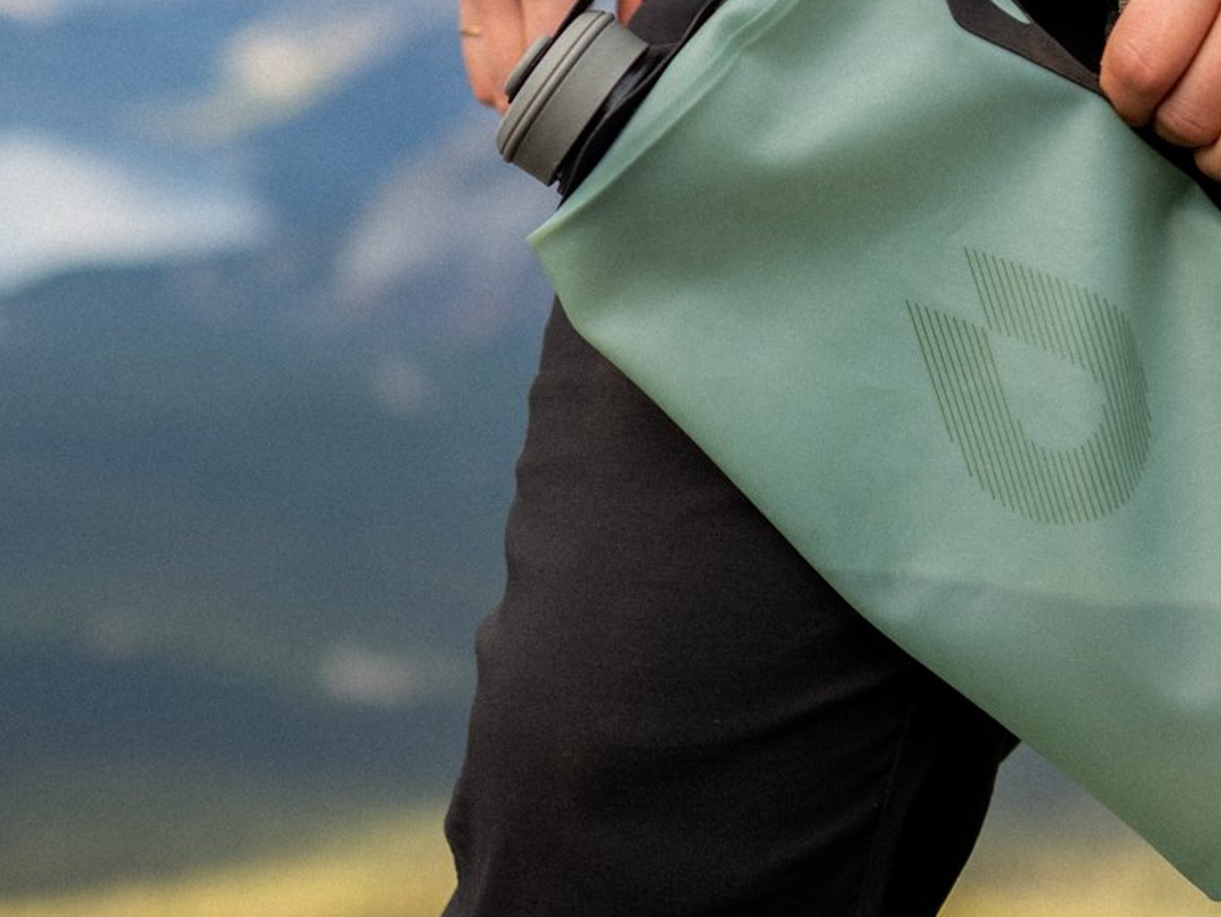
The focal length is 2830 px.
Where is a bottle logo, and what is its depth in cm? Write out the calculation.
Position in the image: (993, 415)
Endpoints: (961, 249), (1105, 514)
Size in pixels = sqrt((1105 - 961)^2 + (514 - 249)^2) = 302 px
Physical size ≈ 7.8 cm
Depth = focal length * physical size / size in pixels = 2830 * 7.8 / 302 = 73.1 cm
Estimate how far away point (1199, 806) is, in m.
0.735
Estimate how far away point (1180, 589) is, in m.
0.731
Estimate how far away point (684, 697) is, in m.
0.728
